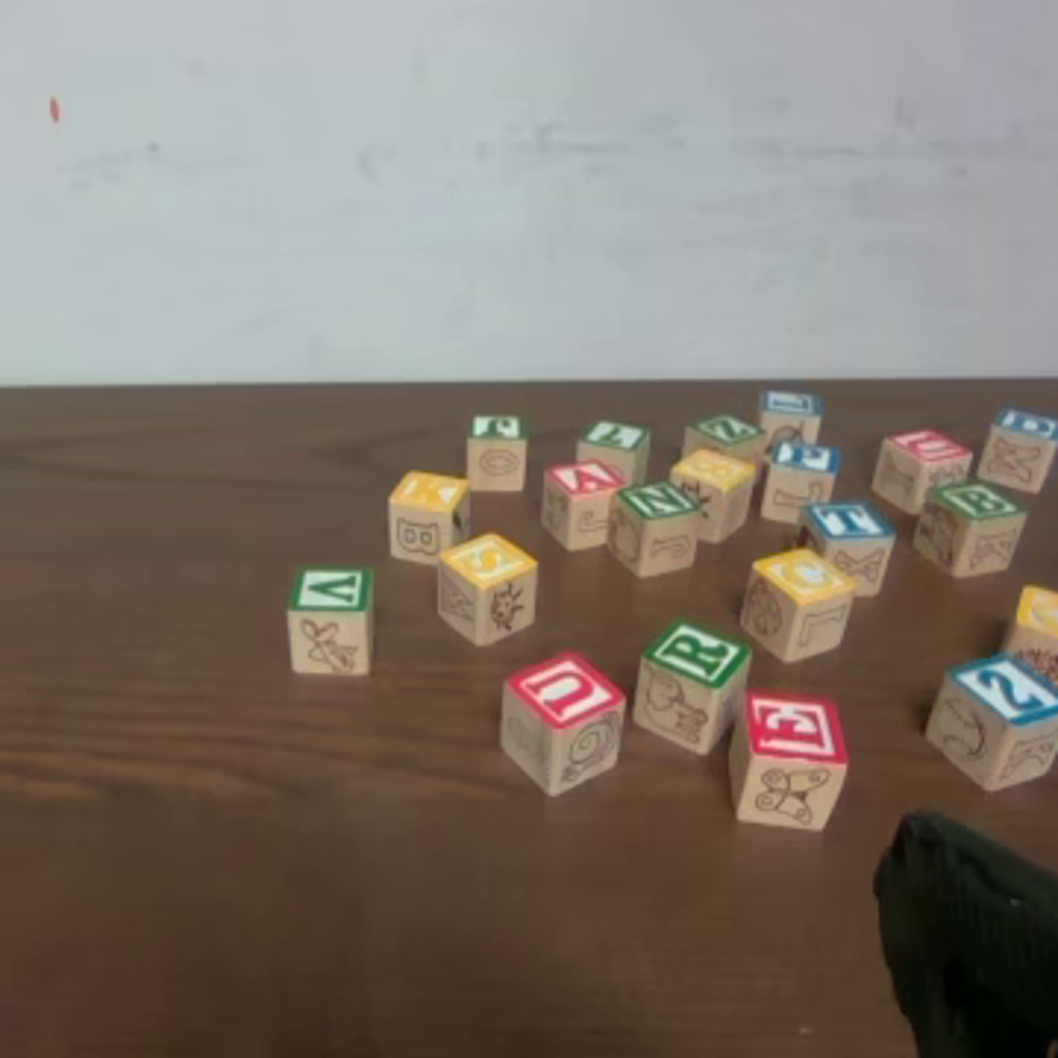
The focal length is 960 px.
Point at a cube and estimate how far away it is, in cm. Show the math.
Position in the image: (562, 703)
Edges: (503, 749), (620, 695)
Span in pixels = sqrt((620 - 503)**2 + (749 - 695)**2) = 129 px
Physical span ~ 4.5 cm
Distance = focal length * physical span / span in pixels = 960 * 4.5 / 129 = 33.5 cm
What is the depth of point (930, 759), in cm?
32.9
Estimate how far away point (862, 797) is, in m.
0.315
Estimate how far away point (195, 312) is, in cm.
59.8
